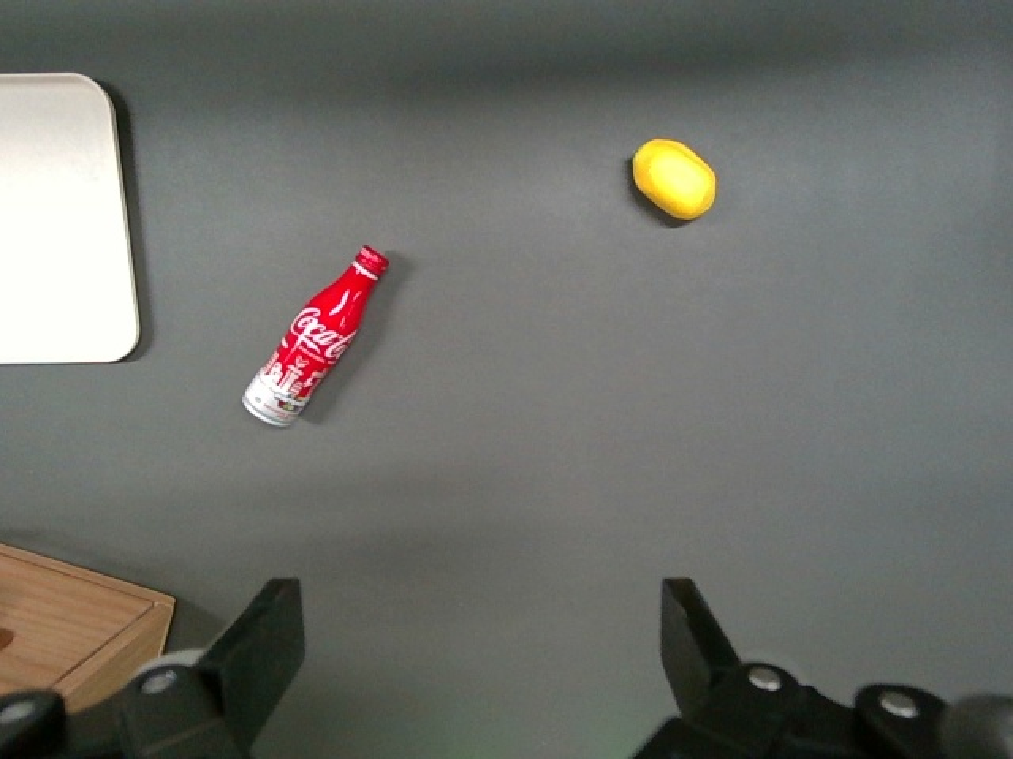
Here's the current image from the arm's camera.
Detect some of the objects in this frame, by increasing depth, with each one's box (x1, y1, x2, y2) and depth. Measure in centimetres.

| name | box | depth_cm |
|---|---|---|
| yellow lemon | [632, 139, 717, 220] | 53.0 |
| red coca-cola bottle | [242, 247, 389, 427] | 54.2 |
| wooden box | [0, 544, 174, 712] | 55.9 |
| white tray | [0, 74, 139, 364] | 59.1 |

